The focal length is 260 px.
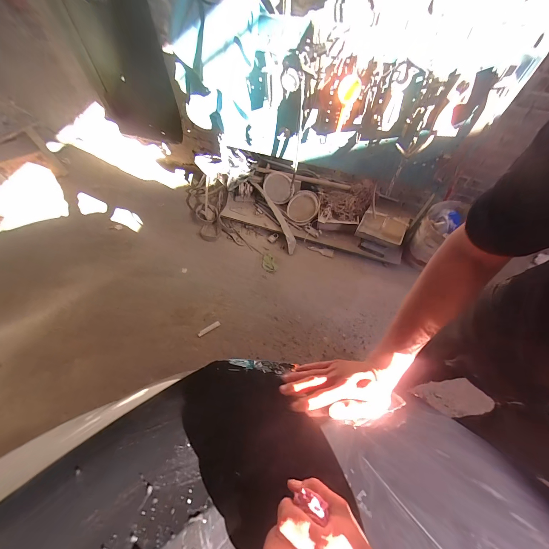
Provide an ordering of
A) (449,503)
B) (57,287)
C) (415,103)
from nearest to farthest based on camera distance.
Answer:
(449,503) < (415,103) < (57,287)

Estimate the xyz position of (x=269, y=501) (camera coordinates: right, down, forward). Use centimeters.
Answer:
(-0.6, 29.7, 33.7)

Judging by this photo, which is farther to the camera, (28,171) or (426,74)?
(28,171)

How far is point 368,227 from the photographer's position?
5.250 feet

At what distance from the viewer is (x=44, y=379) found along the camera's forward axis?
4.329 feet

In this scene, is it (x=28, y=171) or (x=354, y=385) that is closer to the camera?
(x=354, y=385)

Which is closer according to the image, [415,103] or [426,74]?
[426,74]

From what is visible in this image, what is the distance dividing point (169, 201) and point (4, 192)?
4.078 ft

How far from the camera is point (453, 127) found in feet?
3.279

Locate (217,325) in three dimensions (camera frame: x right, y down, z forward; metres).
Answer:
(-0.322, 0.289, 1.462)

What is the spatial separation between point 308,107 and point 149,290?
131.7cm

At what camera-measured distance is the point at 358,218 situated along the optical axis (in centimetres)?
170.4

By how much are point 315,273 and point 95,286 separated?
1.374 meters

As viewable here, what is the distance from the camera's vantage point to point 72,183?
2.042 m

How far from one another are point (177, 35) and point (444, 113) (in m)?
1.075

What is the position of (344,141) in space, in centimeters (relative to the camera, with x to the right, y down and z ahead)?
(33.5, -63.8, 124.0)

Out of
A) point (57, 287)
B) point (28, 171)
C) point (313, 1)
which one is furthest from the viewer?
point (28, 171)

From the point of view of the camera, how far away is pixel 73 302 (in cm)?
153.5

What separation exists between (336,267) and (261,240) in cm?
54.0

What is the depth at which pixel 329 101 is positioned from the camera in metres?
1.119

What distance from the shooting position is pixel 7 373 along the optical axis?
1.363m

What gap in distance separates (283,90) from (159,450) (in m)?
1.291

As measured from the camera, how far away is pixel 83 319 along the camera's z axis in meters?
1.491
